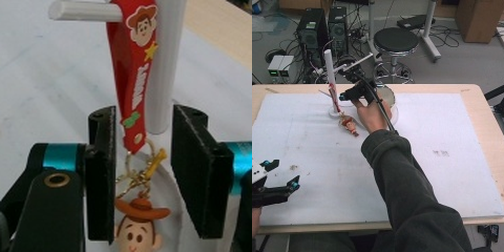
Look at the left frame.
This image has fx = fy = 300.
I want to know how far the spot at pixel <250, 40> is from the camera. about 12in
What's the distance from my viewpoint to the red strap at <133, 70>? about 6in
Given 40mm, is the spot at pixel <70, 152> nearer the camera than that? no
